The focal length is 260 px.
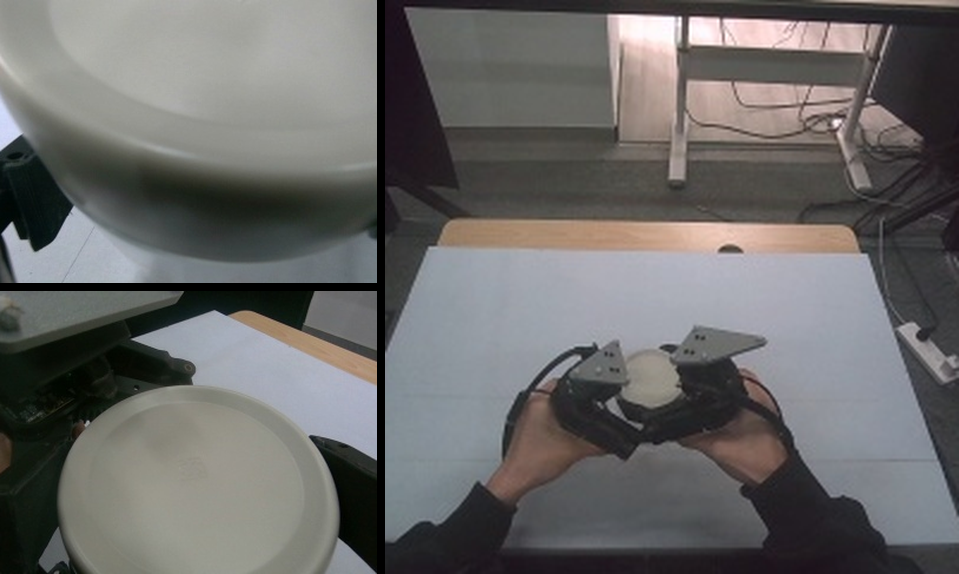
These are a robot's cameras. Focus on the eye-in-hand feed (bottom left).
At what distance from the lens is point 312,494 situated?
7.3 centimetres

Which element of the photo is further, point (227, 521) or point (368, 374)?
point (368, 374)

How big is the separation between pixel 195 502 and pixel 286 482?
1.07 inches

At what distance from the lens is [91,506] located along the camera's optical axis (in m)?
0.07

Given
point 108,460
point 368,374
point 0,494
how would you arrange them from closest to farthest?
point 0,494 → point 108,460 → point 368,374

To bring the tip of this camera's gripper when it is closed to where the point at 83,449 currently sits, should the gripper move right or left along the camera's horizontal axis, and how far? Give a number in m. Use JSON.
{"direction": "left", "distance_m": 0.030}

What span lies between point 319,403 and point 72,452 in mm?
351

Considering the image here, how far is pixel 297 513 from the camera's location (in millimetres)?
69

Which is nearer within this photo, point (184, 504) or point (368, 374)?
point (184, 504)

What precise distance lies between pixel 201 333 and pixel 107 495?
1.544 feet

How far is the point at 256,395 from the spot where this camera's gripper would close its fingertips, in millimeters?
277

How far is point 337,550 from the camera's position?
224 millimetres

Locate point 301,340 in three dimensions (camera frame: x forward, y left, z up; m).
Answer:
(0.509, -0.214, 0.177)

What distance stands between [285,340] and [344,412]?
0.723ft

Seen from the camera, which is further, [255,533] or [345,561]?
[345,561]

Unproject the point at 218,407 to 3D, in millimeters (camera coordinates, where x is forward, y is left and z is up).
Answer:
(92, -10, 9)

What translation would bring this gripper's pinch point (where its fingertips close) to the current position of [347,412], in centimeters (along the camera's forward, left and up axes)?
(22.8, -20.2, 3.1)

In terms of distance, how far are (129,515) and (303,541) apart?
43 mm

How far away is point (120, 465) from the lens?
7.4cm

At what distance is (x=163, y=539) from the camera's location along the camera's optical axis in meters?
0.06

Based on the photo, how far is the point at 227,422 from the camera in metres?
0.09

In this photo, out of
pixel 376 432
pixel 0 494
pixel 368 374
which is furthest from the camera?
pixel 368 374

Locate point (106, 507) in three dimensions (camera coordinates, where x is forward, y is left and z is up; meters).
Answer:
(0.065, 0.022, -0.020)

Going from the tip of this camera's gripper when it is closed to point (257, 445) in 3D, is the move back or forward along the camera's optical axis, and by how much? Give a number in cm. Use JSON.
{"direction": "back", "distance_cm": 3.0}

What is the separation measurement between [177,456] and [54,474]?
0.123ft

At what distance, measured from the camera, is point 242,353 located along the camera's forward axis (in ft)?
1.45

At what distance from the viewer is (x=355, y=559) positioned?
22.0cm
